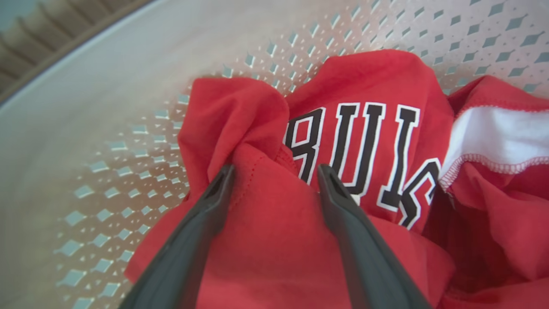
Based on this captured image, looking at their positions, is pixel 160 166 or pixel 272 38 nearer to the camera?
pixel 272 38

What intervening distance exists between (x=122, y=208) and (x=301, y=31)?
5.87 inches

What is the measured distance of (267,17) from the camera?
10.1cm

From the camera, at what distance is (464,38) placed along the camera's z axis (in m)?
0.14

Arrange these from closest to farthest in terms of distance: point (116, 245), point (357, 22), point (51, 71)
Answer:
point (51, 71), point (116, 245), point (357, 22)

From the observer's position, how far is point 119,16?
64 millimetres

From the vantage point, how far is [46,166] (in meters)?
0.08

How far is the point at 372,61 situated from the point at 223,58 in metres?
0.11

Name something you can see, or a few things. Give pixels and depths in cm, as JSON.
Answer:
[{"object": "clothing", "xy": [364, 85], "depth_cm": 15.6}]

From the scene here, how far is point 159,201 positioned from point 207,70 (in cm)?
9.8

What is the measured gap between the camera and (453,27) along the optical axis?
13.6 cm

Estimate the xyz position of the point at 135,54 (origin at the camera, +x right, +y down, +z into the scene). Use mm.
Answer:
(-54, -43, 77)

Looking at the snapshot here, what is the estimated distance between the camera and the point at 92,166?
0.313ft

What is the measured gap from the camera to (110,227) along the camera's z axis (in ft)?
0.36

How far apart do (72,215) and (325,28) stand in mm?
173

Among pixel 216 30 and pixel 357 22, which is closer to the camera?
pixel 216 30

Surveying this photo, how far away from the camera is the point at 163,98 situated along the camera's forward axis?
0.336 ft

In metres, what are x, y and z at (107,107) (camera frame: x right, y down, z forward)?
(-0.073, -0.025, 0.086)
